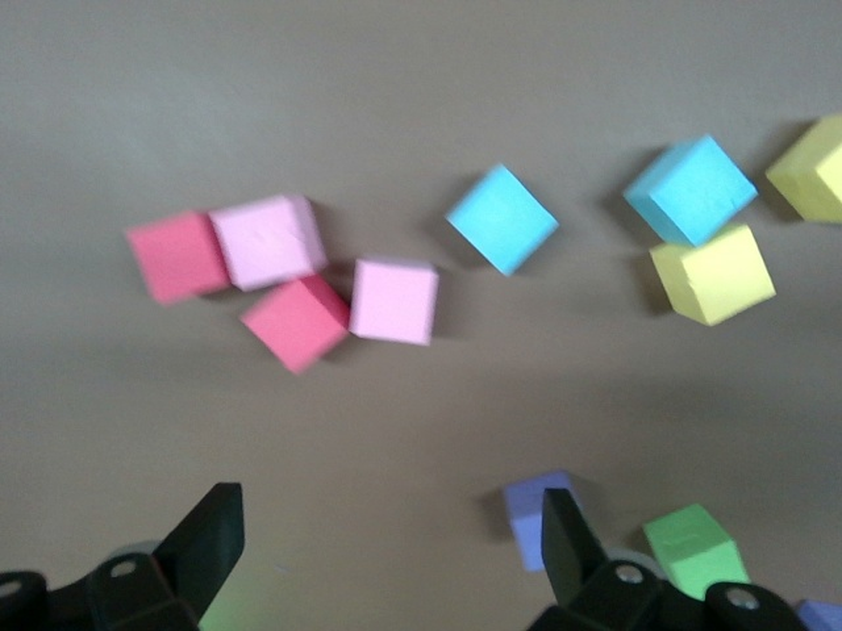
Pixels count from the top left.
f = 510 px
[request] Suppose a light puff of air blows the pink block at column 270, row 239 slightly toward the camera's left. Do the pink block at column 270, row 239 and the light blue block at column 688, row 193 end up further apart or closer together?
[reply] Further apart
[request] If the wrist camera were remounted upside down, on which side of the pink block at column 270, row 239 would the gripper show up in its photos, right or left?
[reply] Left
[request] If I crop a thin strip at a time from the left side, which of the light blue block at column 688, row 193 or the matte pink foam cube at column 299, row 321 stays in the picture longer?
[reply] The light blue block
